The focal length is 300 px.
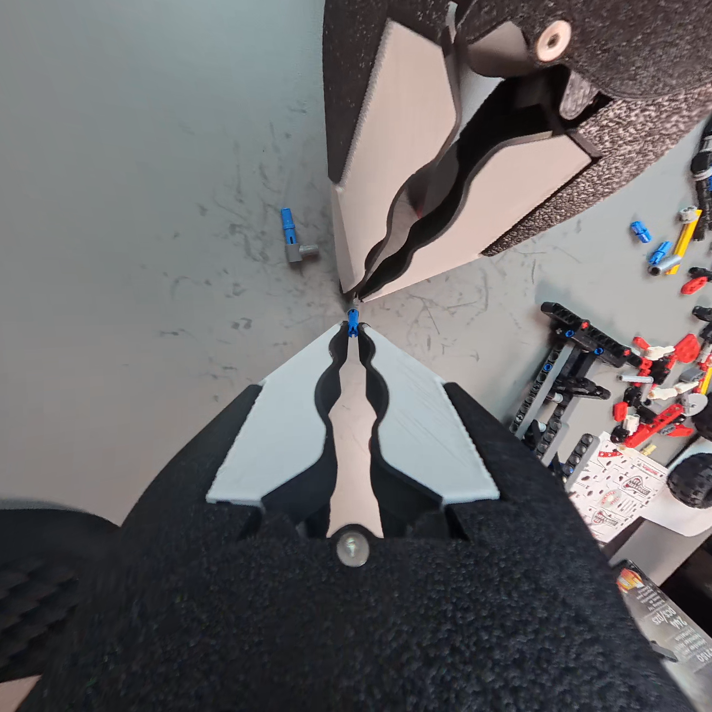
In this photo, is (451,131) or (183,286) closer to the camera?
(451,131)

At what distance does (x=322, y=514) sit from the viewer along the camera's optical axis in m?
0.22

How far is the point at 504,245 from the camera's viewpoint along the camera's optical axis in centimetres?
11.0

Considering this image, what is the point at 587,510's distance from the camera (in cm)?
29.6

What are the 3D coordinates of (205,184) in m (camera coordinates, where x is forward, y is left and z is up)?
(0.132, 0.066, 0.076)

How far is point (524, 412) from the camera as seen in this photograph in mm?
208

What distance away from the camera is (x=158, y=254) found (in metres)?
0.14

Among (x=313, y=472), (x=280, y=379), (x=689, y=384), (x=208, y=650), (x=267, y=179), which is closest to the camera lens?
(x=208, y=650)

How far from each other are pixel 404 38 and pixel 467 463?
0.321ft

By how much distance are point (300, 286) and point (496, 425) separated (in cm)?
11.6

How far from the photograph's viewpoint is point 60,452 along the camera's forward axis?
16.1cm

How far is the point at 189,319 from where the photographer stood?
151 millimetres

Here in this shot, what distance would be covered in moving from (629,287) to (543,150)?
7.19 inches

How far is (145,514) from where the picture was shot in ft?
0.20

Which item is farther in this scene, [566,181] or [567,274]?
[567,274]

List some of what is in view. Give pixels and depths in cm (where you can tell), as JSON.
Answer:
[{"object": "sticker sheet", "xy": [616, 489], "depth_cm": 29.2}, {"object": "short blue pin", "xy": [352, 319]}, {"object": "tyre", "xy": [693, 481], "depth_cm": 27.6}]

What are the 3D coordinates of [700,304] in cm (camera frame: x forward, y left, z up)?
(22.4, -25.8, 3.9)
